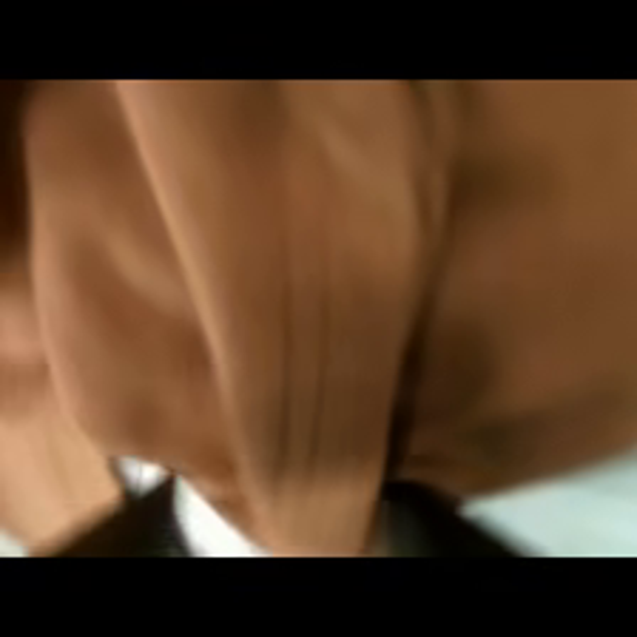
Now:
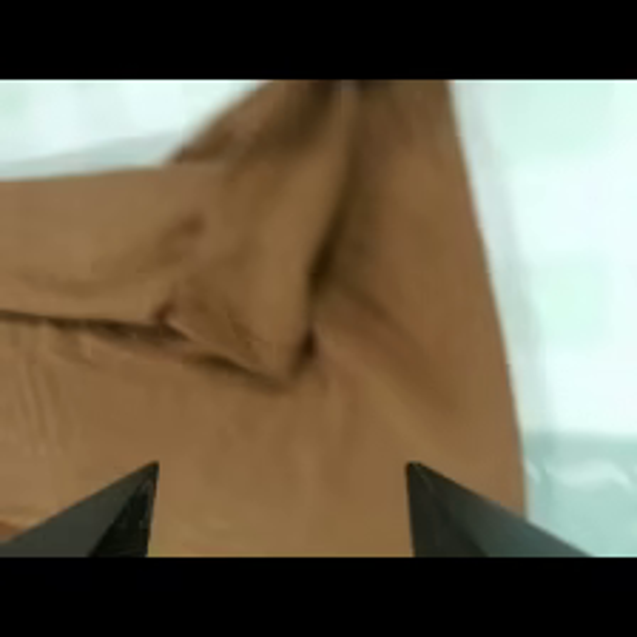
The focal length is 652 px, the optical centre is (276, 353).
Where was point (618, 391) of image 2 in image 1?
out of view
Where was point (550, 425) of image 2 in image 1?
out of view
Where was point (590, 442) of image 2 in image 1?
out of view
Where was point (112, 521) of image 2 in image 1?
on the gripper
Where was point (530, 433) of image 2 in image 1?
out of view
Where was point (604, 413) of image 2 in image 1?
out of view
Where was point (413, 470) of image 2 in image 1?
on the gripper
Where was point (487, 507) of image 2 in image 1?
on the gripper
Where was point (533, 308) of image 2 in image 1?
out of view
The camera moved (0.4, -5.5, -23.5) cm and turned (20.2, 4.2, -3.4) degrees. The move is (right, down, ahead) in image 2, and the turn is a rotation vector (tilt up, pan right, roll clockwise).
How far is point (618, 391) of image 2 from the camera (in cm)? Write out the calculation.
In image 1: out of view, so can't triangulate
Depth by eye ≈ 27.0 cm
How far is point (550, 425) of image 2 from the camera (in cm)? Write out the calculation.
In image 1: out of view, so can't triangulate
Depth by eye ≈ 28.9 cm
